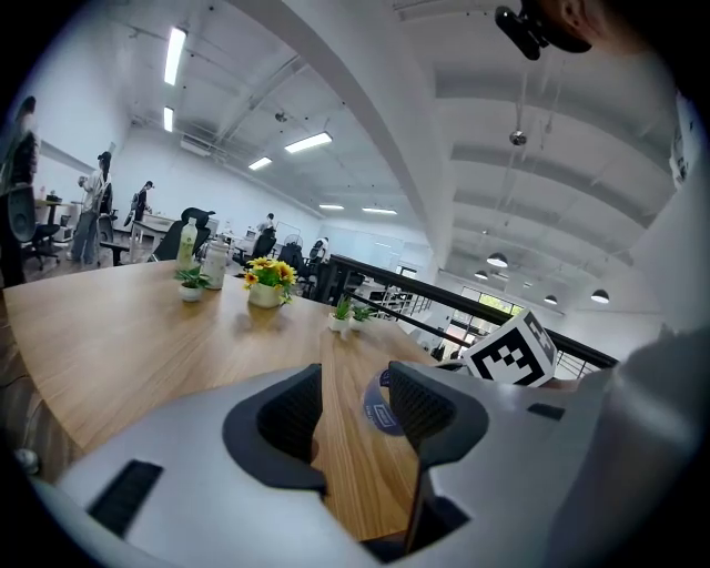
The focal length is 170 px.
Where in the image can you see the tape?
(378,401)

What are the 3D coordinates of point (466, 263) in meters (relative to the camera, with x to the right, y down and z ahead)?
(3.974, -0.753, 5.372)

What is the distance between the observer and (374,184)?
432.4cm

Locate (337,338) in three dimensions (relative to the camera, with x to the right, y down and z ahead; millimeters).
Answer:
(-56, 171, 508)

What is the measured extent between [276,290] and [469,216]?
17.662 ft

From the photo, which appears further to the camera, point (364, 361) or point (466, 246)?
point (466, 246)

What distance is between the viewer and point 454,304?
0.833 meters

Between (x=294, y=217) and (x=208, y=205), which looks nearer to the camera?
(x=208, y=205)

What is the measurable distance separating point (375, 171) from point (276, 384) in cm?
468.8

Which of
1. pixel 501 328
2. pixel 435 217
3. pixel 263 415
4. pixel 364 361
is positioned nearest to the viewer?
pixel 263 415

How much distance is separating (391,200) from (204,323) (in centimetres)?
538.0

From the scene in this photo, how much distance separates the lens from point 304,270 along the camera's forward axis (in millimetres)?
4061

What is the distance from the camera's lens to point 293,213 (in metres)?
5.580

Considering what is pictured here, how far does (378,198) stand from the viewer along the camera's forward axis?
4.907 metres

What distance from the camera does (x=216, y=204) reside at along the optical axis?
3.758 metres

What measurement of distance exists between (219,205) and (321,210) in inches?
136.67

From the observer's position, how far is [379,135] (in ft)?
3.927

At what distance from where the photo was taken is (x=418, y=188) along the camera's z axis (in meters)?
1.949
